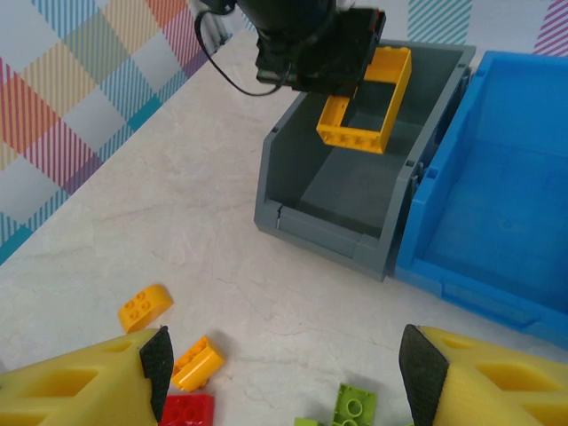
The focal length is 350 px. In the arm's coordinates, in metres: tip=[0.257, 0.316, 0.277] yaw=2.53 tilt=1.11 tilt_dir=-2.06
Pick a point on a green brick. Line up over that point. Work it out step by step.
Green brick: at (353, 404)
Spot straight below the gripper: below the image
Error right in the image ≈ 0.000 m
Error up in the image ≈ 0.018 m
Image right, in the arm's axes = (cos(yaw), sin(yaw)) = (cos(2.53), sin(2.53)) = (-0.819, 0.574)
Image up, in the arm's axes = (-sin(yaw), cos(yaw)) = (-0.574, -0.819)
Move = error right × image right + error up × image up = 0.000 × (-0.819, 0.574) + 0.018 × (-0.574, -0.819) = (-0.010, -0.015) m
Target = tip + move = (0.257, 0.316) + (-0.010, -0.015) = (0.247, 0.301) m
Length of the move = √((-0.010)² + (-0.015)²) = 0.018 m
Lined up before the move (within 0.02 m)? 0.018 < 0.02, so yes
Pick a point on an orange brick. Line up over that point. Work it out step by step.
Orange brick: at (145, 308)
Spot straight below the gripper: below the image
Error right in the image ≈ -0.223 m
Error up in the image ≈ 0.122 m
Image right, in the arm's axes = (cos(yaw), sin(yaw)) = (cos(2.53), sin(2.53)) = (-0.819, 0.574)
Image up, in the arm's axes = (-sin(yaw), cos(yaw)) = (-0.574, -0.819)
Move = error right × image right + error up × image up = -0.223 × (-0.819, 0.574) + 0.122 × (-0.574, -0.819) = (0.113, -0.228) m
Target = tip + move = (0.257, 0.316) + (0.113, -0.228) = (0.370, 0.088) m
Length of the move = √(0.113² + (-0.228)²) = 0.254 m
Lined up before the move (within 0.02 m)? 0.254 ≥ 0.02, so no
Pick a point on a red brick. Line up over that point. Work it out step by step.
Red brick: at (186, 410)
Spot straight below the gripper: below the image
Error right in the image ≈ -0.156 m
Error up in the image ≈ 0.018 m
Image right, in the arm's axes = (cos(yaw), sin(yaw)) = (cos(2.53), sin(2.53)) = (-0.819, 0.574)
Image up, in the arm's axes = (-sin(yaw), cos(yaw)) = (-0.574, -0.819)
Move = error right × image right + error up × image up = -0.156 × (-0.819, 0.574) + 0.018 × (-0.574, -0.819) = (0.117, -0.104) m
Target = tip + move = (0.257, 0.316) + (0.117, -0.104) = (0.374, 0.212) m
Length of the move = √(0.117² + (-0.104)²) = 0.157 m
Lined up before the move (within 0.02 m)? 0.157 ≥ 0.02, so no
